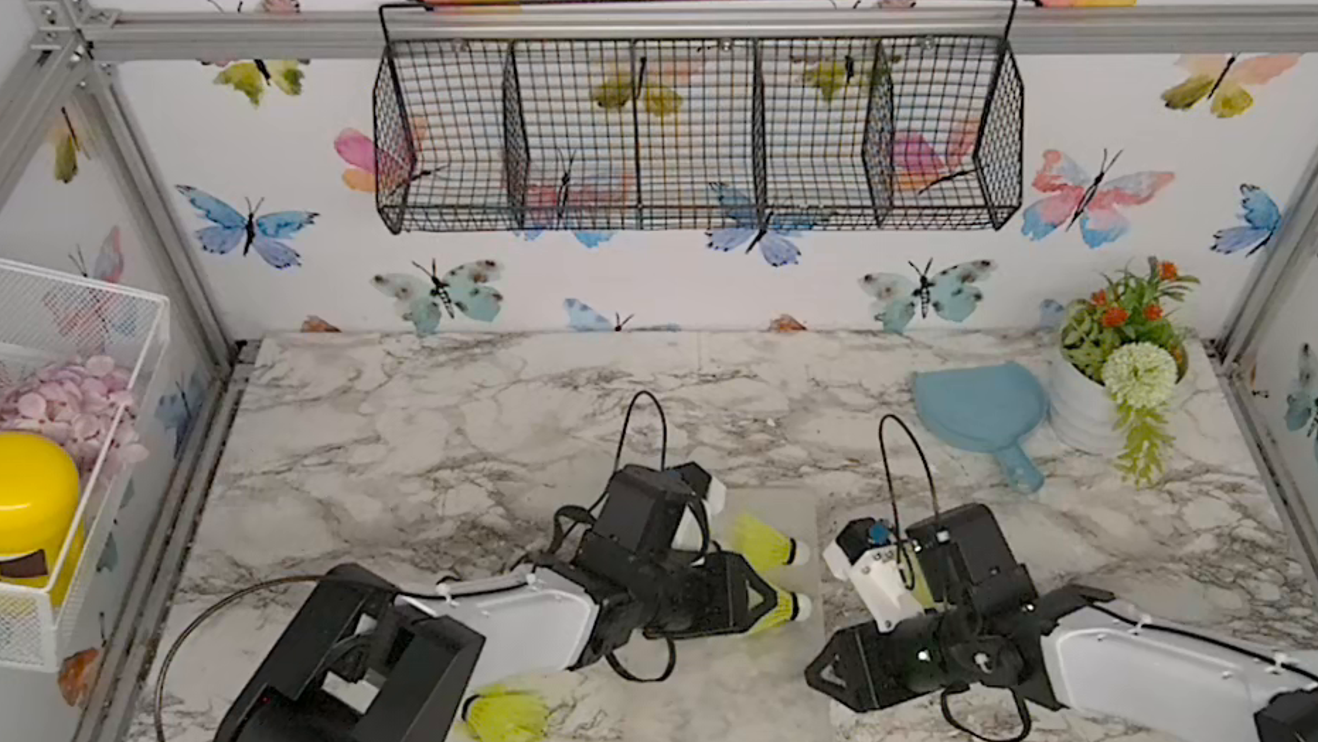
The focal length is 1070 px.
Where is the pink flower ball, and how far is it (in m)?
(88, 405), 0.705 m
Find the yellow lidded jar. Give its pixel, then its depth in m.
(12, 501), 0.641 m
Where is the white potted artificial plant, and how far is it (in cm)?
(1124, 350), 101.9 cm
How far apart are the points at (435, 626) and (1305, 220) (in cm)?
100.7
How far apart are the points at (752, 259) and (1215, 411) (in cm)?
53.9
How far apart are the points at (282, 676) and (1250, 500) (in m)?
0.969
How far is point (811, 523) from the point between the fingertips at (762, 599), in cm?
9.7
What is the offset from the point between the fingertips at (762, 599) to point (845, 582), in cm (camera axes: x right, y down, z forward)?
6.0, -2.7, -9.7
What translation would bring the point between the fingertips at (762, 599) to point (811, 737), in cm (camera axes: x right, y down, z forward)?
4.1, 11.6, -2.9
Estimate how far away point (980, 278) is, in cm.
120.3
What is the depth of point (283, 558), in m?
1.060
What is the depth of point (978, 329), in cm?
125.3
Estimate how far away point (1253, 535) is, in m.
1.075
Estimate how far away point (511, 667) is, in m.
0.651
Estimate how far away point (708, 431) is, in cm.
116.5
